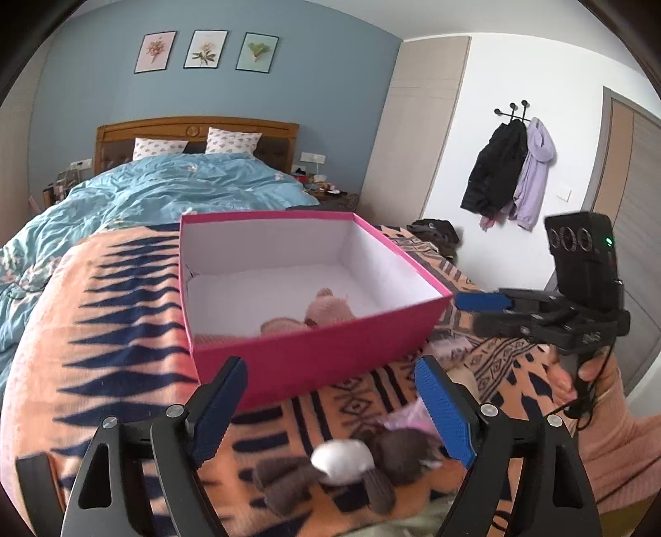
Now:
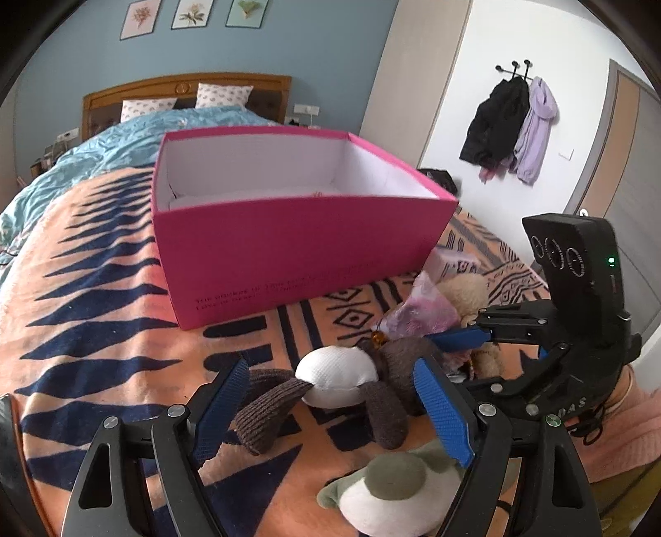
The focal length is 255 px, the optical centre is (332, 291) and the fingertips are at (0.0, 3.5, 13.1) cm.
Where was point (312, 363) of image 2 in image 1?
[324, 456]
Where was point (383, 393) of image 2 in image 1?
[378, 477]
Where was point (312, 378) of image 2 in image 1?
[325, 468]
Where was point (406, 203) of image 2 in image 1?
[403, 311]
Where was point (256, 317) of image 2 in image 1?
[274, 407]
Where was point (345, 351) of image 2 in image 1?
[349, 444]
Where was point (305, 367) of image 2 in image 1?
[319, 459]
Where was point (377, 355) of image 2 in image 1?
[375, 447]
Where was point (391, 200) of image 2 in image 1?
[390, 312]
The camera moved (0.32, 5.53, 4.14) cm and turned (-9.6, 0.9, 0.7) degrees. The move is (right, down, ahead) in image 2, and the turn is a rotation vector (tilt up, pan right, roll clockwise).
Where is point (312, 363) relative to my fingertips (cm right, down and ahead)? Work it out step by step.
In image 1: (324, 456)
Lens distortion: too large to triangulate
Estimated depth ≈ 14.5 cm
Right of the camera ≈ -1.1 cm
Down from the camera ≈ 4.3 cm
Offset = (right, down, depth) - fingertips = (-1.1, 4.3, 14.5) - (0.0, 3.5, 13.1) = (-1.1, 0.8, 1.4) cm
Would the fingertips close on that exact spot? maybe
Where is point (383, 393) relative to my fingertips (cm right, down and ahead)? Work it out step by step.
In image 1: (378, 477)
Lens distortion: too large to triangulate
Estimated depth ≈ 13.8 cm
Right of the camera ≈ 3.0 cm
Down from the camera ≈ 6.0 cm
Offset = (right, down, depth) - fingertips = (3.0, 6.0, 13.8) - (0.0, 3.5, 13.1) = (3.0, 2.5, 0.7) cm
Would the fingertips close on that exact spot? no
